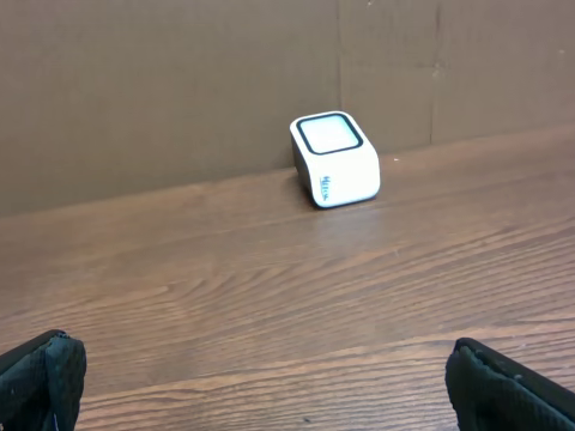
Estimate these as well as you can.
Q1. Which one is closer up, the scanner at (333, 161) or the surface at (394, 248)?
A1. The surface at (394, 248) is nearer the lens.

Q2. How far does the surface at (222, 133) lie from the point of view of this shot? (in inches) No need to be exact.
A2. Roughly 23 inches from the viewpoint.

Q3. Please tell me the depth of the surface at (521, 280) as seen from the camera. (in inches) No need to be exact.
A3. Estimated at 14 inches.

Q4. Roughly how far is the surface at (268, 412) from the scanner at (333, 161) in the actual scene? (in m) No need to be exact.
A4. They're about 0.30 meters apart.

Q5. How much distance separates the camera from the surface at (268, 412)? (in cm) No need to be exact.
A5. The depth is 26 centimeters.

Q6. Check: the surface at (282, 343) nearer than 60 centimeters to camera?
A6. yes

